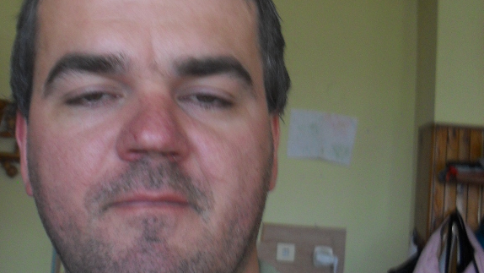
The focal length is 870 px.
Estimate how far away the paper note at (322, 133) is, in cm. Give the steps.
Edges: (288, 132), (354, 141)
Actual span ~ 30.1 cm
Span in pixels = sqrt((354 - 288)**2 + (141 - 132)**2) = 67 px
Distance = focal length * actual span / span in pixels = 870 * 30.1 / 67 = 390.9 cm
